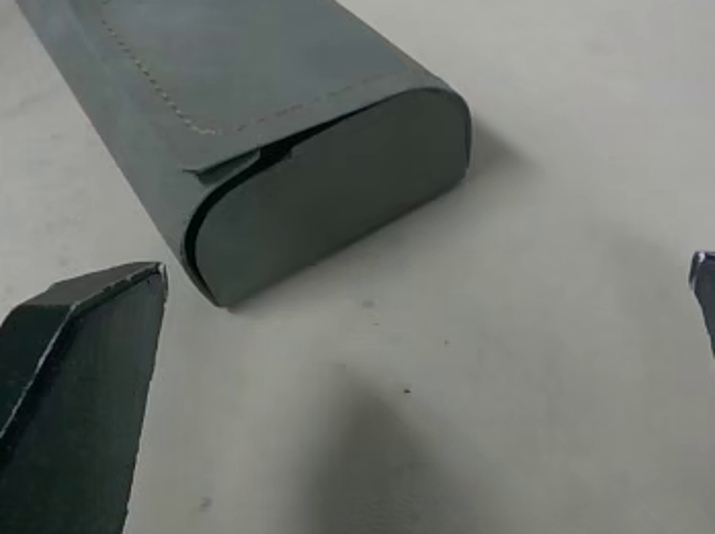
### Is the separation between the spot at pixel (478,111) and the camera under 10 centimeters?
no

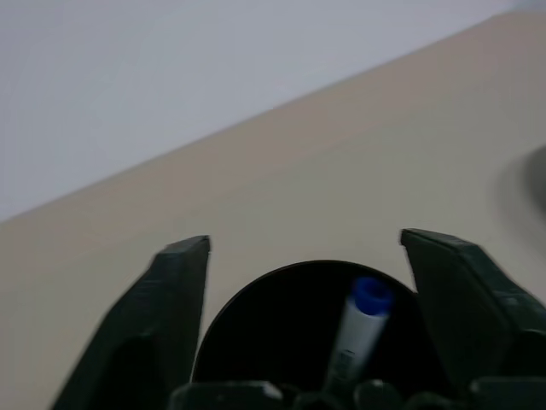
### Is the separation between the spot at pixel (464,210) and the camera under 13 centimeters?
no

